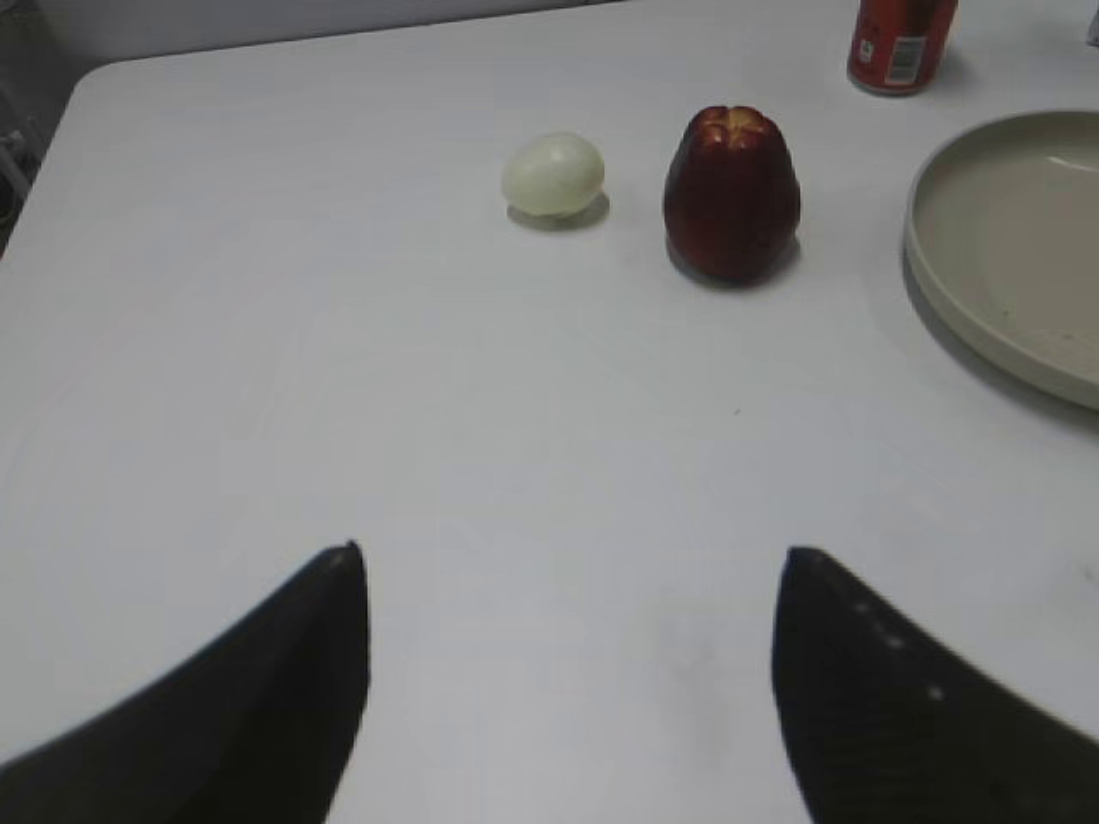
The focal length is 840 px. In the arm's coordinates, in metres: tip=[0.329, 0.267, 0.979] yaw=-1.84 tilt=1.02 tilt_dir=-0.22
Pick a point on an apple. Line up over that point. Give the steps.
Apple: at (730, 189)
Spot straight below the gripper: below the picture
Gap right in the picture: about 0.066 m
Gap up in the picture: about 0.254 m
Picture right, in the arm's axes = (cos(yaw), sin(yaw)) = (cos(-1.84), sin(-1.84)) = (-0.266, -0.964)
Picture up, in the arm's axes = (-sin(yaw), cos(yaw)) = (0.964, -0.266)
Move = gap right * picture right + gap up * picture up = 0.066 * (-0.266, -0.964) + 0.254 * (0.964, -0.266) = (0.227, -0.131) m
Goal = tip + move = (0.329, 0.267) + (0.227, -0.131) = (0.556, 0.136) m
Length of the move = sqrt(0.227^2 + (-0.131)^2) = 0.262 m
Lined up already (within 0.02 m)? 0.262 >= 0.02, so no
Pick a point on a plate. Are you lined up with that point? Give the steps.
Plate: at (1001, 224)
Spot straight below the gripper: below the picture
Gap right in the picture: about 0.208 m
Gap up in the picture: about 0.277 m
Picture right, in the arm's axes = (cos(yaw), sin(yaw)) = (cos(-1.84), sin(-1.84)) = (-0.266, -0.964)
Picture up, in the arm's axes = (-sin(yaw), cos(yaw)) = (0.964, -0.266)
Move = gap right * picture right + gap up * picture up = 0.208 * (-0.266, -0.964) + 0.277 * (0.964, -0.266) = (0.212, -0.274) m
Goal = tip + move = (0.329, 0.267) + (0.212, -0.274) = (0.541, -0.007) m
Length of the move = sqrt(0.212^2 + (-0.274)^2) = 0.346 m
Lined up (within 0.02 m)? 0.346 >= 0.02, so no
